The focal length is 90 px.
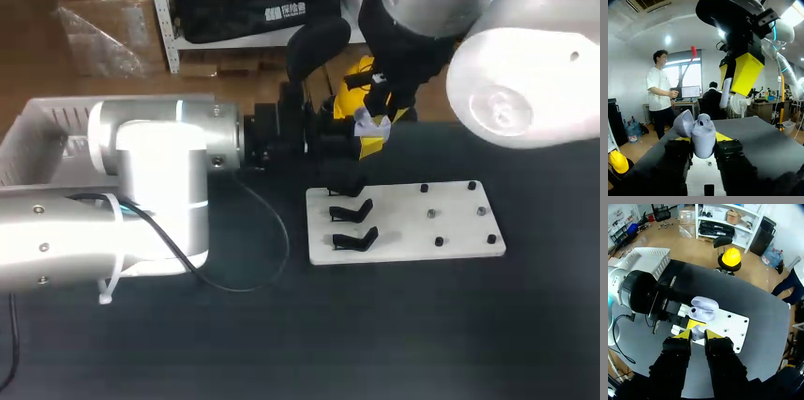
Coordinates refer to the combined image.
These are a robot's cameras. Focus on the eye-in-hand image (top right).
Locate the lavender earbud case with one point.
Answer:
[703,140]

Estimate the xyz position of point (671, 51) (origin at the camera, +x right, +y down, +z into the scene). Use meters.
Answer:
(-1.253, -1.713, 2.610)

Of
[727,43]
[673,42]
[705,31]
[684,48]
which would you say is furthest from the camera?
[684,48]

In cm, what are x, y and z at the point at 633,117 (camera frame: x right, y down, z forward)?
(-177.5, 47.7, 151.0)

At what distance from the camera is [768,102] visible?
129.9 centimetres

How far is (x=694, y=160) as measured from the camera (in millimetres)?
232

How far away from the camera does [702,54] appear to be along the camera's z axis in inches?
112.36

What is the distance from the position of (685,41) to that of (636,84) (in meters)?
2.008

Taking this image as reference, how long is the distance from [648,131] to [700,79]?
234.5 cm

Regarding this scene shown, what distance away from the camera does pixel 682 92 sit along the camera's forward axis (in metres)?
2.568

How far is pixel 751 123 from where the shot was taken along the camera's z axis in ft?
1.743

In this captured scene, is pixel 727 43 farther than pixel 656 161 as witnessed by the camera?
No

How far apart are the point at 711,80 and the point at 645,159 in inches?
111.12

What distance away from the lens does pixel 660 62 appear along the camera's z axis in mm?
955

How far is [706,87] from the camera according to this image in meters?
2.906

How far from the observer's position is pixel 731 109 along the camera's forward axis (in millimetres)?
1164

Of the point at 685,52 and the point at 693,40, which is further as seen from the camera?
the point at 685,52

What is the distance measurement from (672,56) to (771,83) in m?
3.869
